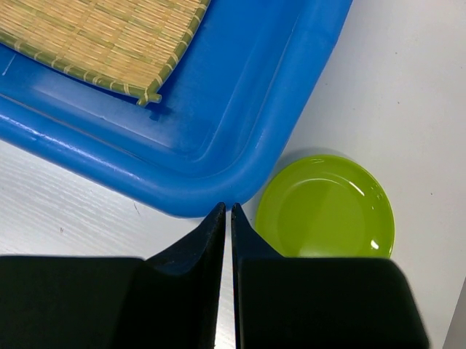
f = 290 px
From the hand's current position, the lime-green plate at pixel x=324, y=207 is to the right.
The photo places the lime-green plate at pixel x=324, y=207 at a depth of 0.309 m.
